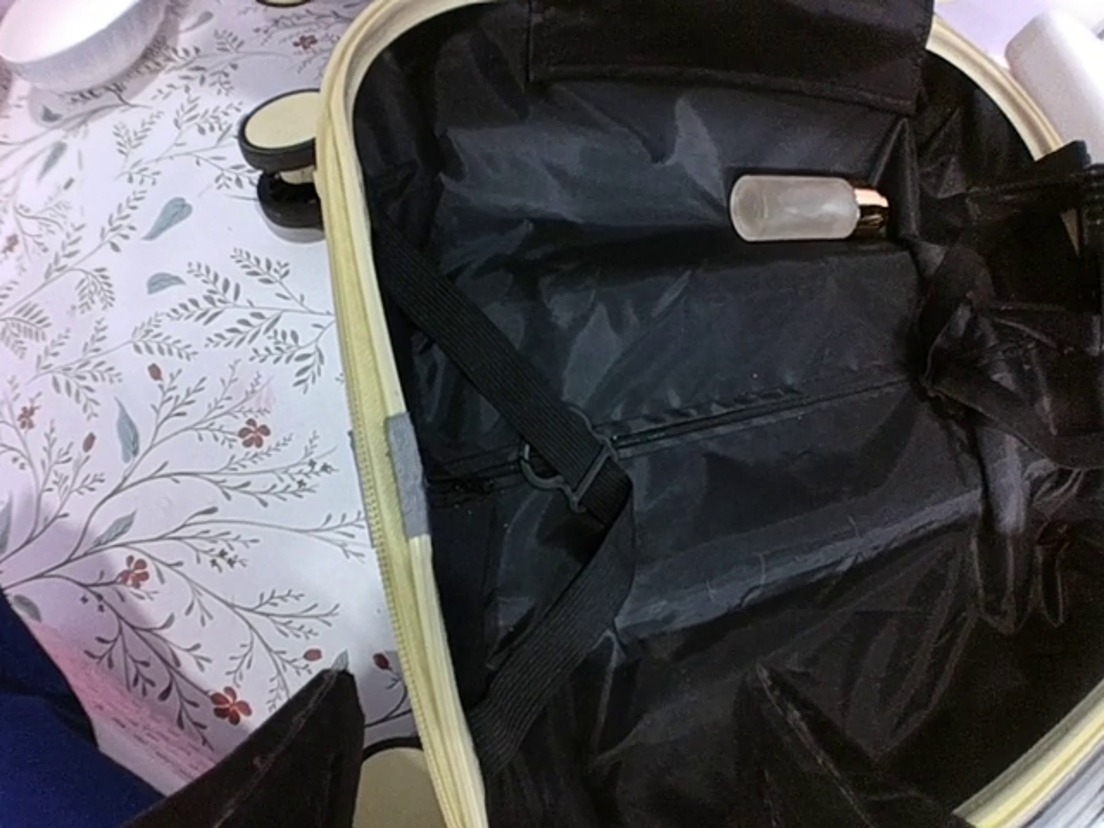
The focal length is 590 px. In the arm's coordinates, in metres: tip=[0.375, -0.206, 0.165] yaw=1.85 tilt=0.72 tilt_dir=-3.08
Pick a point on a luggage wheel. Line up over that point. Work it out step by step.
Luggage wheel: at (285, 147)
Where the gripper would land: (487, 622)
Gap right in the image: about -0.096 m
Gap up in the image: about 0.190 m
Image right, in the arm's axes = (cos(yaw), sin(yaw)) = (cos(1.85), sin(1.85)) = (-0.276, 0.961)
Image up, in the arm's axes = (-sin(yaw), cos(yaw)) = (-0.961, -0.276)
Move = gap right * image right + gap up * image up = -0.096 * (-0.276, 0.961) + 0.190 * (-0.961, -0.276) = (-0.156, -0.145) m
New position = tip + move = (0.375, -0.206) + (-0.156, -0.145) = (0.219, -0.351) m
Distance to move = sqrt((-0.156)^2 + (-0.145)^2) = 0.213 m
Already lined up (within 0.02 m)? 0.213 >= 0.02, so no
